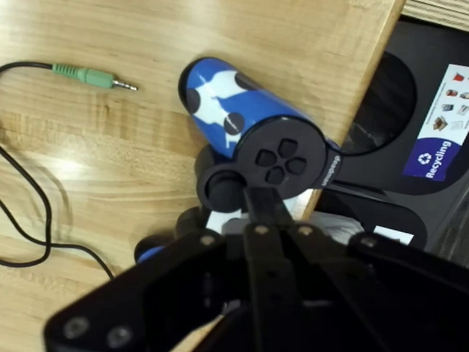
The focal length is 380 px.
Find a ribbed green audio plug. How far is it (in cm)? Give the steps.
Position in the image: (91, 77)
Edges: (50, 68), (136, 86)
Size in pixels = sqrt((136 - 50)^2 + (86 - 68)^2) = 88 px
True size: about 5.0 cm
Depth = focal length * true size / size in pixels = 380 * 5.0 / 88 = 21.6 cm
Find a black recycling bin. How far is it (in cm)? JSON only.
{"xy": [467, 142], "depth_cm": 67.5}
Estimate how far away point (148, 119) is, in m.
0.236
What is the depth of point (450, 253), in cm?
139.8
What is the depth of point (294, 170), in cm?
18.7
